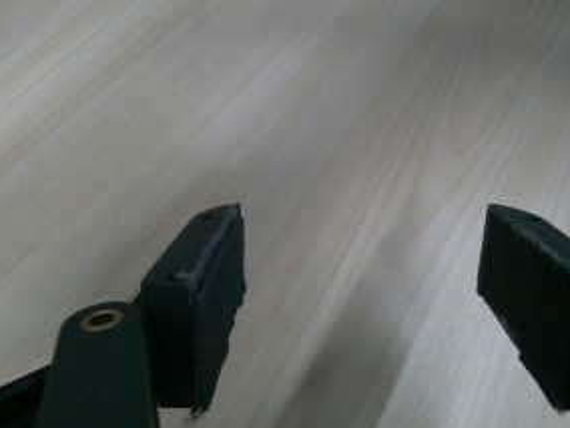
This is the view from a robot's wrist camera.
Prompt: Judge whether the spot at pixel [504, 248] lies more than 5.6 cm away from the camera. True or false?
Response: true

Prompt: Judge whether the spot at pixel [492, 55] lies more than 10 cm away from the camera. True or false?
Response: true

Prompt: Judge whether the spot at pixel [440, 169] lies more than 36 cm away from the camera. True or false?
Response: false

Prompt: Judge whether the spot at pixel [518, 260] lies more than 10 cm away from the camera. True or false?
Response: false

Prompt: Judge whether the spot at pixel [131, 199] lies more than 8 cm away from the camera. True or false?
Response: true

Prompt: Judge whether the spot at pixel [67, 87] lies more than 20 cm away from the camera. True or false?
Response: false

